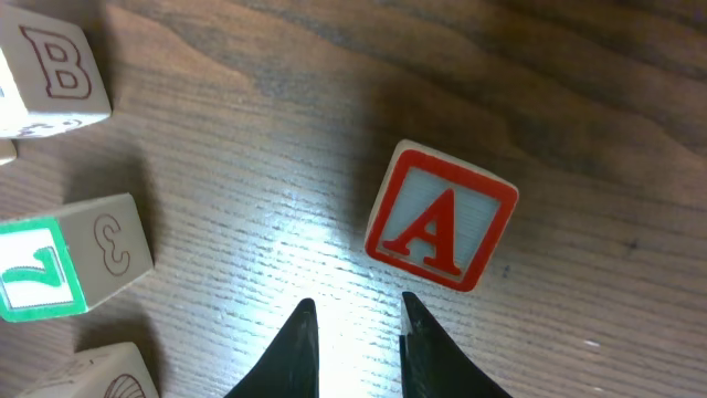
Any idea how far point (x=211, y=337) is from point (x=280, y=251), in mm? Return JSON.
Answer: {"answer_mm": 45}
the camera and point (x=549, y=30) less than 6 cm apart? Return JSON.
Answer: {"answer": false}
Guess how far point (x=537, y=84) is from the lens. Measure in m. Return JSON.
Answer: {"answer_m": 0.103}
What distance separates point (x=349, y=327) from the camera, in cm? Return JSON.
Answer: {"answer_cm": 12.7}
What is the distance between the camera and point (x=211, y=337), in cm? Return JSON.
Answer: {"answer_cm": 13.4}
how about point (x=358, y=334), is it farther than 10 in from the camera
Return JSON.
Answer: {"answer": false}
